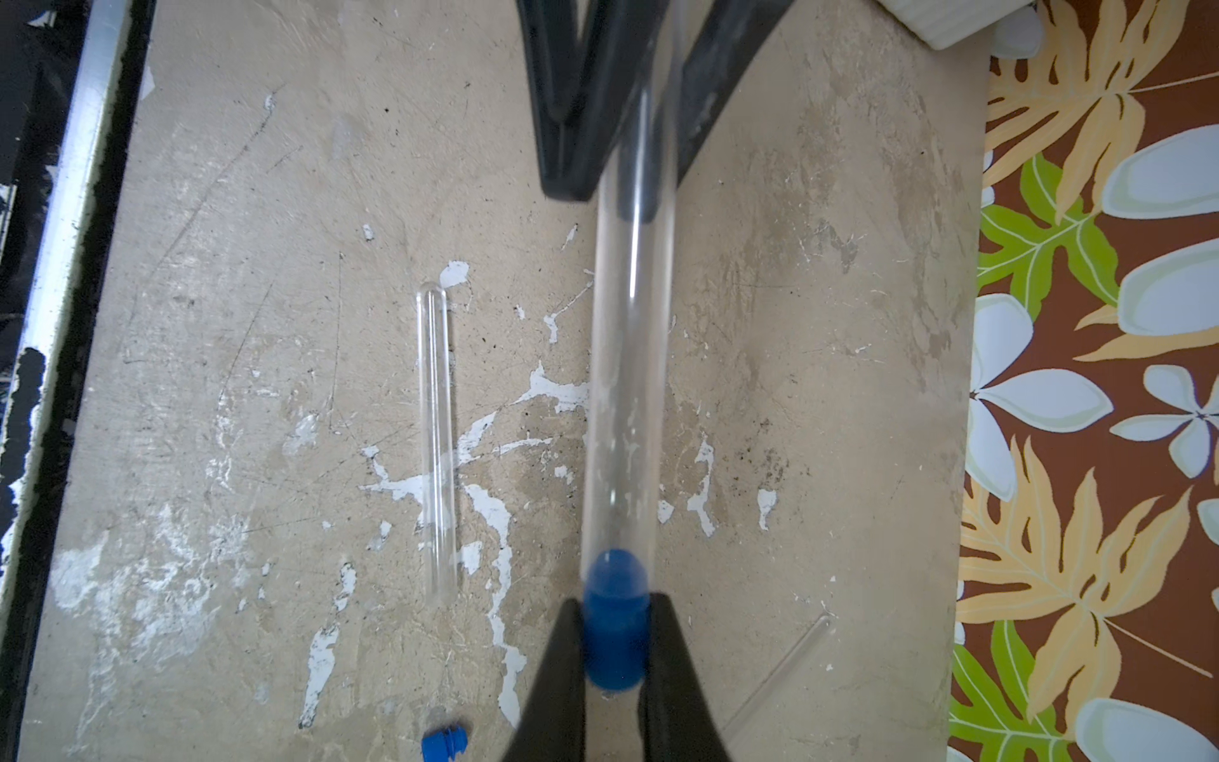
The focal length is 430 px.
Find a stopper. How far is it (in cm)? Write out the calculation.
Position in the image: (613, 613)
Opposite edges: (584, 621), (649, 621)
Apparent size = 649 - 584 = 65 px
Physical size ≈ 1.3 cm
Distance from the camera = focal length * physical size / apparent size = 430 * 1.3 / 65 = 8.6 cm
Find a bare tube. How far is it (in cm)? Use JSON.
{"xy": [435, 442], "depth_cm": 21.8}
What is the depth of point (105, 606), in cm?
16.6
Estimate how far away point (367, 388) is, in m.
0.208
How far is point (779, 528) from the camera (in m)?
0.343
